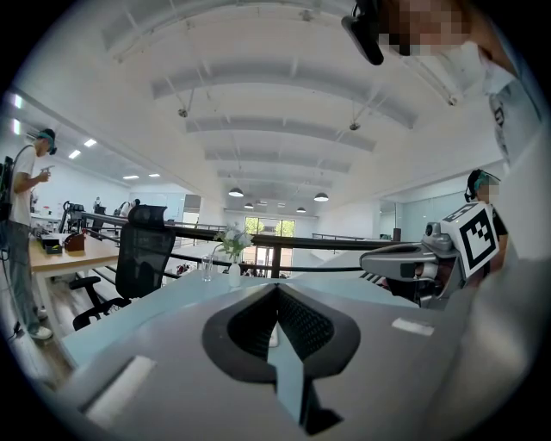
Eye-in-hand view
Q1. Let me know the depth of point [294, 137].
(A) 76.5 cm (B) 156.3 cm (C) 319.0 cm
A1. C

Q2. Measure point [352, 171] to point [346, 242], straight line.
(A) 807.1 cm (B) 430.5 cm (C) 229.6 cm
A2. B

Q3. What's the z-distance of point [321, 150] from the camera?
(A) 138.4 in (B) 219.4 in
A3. A

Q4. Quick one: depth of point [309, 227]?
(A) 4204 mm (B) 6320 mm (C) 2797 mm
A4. B

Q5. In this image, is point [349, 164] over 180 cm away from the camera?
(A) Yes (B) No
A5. A

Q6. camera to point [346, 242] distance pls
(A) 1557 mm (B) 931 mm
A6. B

